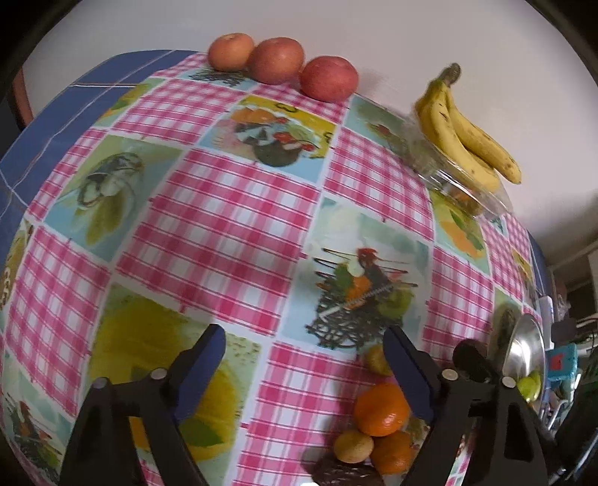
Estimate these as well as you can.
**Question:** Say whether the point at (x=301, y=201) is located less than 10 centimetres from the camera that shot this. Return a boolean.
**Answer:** False

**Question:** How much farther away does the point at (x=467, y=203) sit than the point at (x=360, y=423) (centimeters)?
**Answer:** ~13.1 centimetres

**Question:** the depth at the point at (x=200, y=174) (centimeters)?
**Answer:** ~16.5 centimetres

